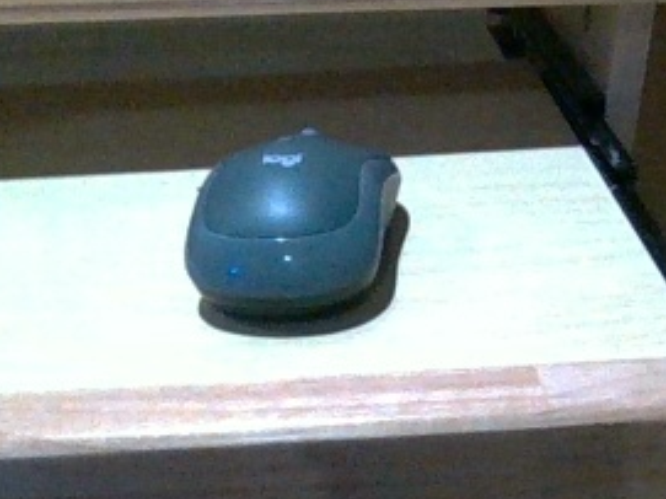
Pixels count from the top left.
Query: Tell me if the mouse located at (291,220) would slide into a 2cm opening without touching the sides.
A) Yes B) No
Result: B
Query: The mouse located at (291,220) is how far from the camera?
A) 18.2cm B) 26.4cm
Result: B
